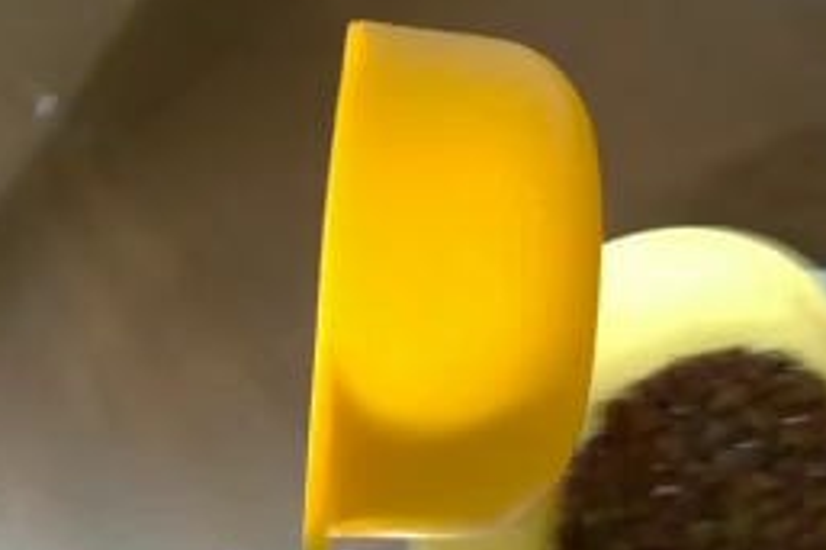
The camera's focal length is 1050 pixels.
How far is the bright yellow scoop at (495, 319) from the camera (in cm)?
10.2
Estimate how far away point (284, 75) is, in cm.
65.8
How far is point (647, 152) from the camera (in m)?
0.40
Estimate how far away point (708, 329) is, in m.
0.27
